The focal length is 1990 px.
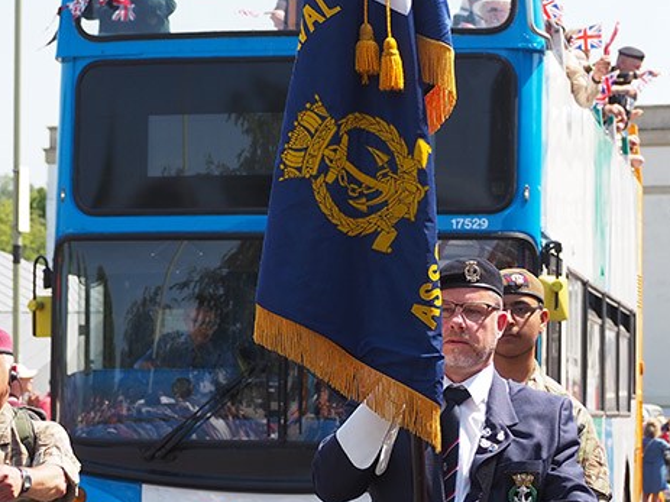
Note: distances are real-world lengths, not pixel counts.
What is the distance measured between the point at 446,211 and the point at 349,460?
19.1 feet

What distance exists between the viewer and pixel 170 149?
1102 cm

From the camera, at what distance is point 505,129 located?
10.8 meters

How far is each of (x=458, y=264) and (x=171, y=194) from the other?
5788mm

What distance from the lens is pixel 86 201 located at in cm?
1098

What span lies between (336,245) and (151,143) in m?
5.95

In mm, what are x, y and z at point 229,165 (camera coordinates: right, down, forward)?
(-582, -470, 10983)

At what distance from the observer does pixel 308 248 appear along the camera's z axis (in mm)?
5198

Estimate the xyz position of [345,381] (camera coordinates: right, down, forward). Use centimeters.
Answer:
(3, 34, 518)

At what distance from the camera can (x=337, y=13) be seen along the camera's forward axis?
529 cm

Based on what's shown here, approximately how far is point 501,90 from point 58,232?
256 cm

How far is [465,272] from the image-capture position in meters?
5.26

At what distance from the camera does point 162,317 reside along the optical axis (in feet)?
35.2

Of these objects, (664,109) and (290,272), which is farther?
(664,109)

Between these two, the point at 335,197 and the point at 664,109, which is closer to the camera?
the point at 335,197

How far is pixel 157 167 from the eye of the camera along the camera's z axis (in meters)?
11.0

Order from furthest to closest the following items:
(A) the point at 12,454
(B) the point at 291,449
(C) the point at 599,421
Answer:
1. (C) the point at 599,421
2. (B) the point at 291,449
3. (A) the point at 12,454

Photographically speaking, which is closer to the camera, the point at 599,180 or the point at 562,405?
the point at 562,405

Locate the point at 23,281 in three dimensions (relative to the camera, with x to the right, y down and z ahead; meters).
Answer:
(-8.73, 0.85, 55.87)

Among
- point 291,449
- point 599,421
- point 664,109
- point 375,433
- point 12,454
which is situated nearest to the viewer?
point 375,433

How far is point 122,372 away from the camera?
10.7m

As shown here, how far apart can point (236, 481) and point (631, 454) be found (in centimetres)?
680

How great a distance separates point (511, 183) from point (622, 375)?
5.73 m
